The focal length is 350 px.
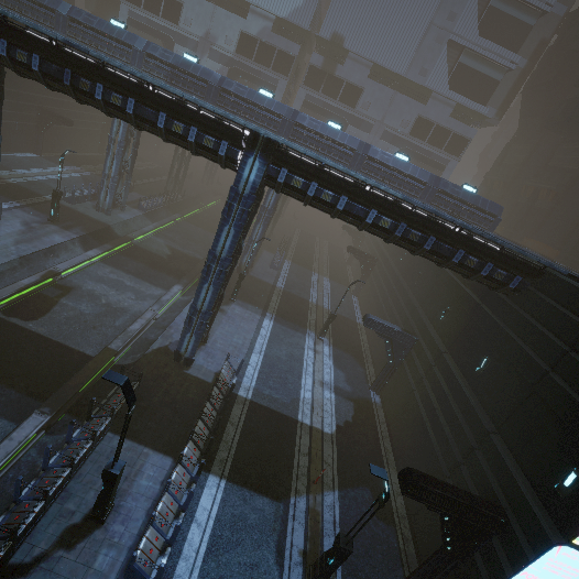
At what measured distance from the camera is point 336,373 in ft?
80.0

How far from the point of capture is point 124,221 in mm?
32500

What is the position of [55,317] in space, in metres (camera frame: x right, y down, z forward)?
(-13.21, 1.62, 19.10)

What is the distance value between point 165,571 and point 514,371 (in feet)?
47.3

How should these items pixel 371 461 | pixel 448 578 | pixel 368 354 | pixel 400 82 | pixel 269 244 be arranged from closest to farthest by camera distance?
pixel 448 578 → pixel 371 461 → pixel 368 354 → pixel 269 244 → pixel 400 82

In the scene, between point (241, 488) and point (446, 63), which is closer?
point (241, 488)

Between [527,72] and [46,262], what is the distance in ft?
197

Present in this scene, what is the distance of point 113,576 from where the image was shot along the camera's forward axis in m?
9.44

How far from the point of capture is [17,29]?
1340 cm

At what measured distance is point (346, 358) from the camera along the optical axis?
88.4 ft

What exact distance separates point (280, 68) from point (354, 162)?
96.5 feet

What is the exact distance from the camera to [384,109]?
4940 cm

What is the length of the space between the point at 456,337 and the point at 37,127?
145 ft

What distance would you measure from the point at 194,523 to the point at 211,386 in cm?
705

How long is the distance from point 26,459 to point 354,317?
28291mm

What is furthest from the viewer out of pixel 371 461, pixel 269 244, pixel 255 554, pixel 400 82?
pixel 400 82

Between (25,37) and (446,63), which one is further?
(446,63)

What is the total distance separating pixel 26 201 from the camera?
90.0ft

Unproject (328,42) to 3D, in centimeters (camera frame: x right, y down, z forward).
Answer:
(486, -3156, 4758)

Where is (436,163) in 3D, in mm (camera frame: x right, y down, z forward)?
(20234, -17278, 51215)

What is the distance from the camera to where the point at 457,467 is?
14.7 meters

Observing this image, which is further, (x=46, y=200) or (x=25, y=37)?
(x=46, y=200)

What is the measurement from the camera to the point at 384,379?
23832 millimetres
